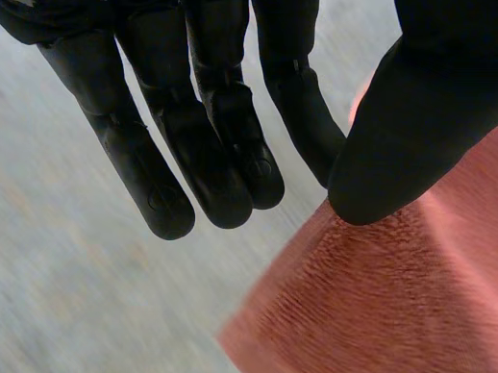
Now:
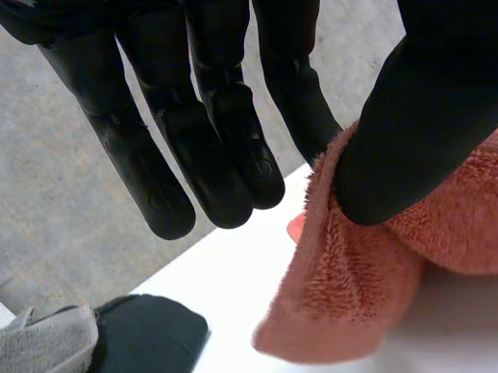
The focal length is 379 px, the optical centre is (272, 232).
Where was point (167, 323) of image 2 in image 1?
out of view
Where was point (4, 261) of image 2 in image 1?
out of view
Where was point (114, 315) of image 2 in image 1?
out of view
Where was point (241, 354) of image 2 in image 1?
out of view
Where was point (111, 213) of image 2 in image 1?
out of view
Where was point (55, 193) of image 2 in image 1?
out of view
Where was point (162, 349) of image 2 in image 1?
out of view
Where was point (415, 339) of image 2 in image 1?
out of view
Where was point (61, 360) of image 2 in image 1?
out of view
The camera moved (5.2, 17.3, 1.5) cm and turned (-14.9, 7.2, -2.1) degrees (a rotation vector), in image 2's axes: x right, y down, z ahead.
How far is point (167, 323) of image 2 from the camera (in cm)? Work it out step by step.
Match in image 1: out of view, so can't triangulate
Estimated depth ≈ 33.5 cm
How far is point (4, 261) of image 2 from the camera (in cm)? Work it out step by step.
Match in image 1: out of view, so can't triangulate
Estimated depth ≈ 60.1 cm
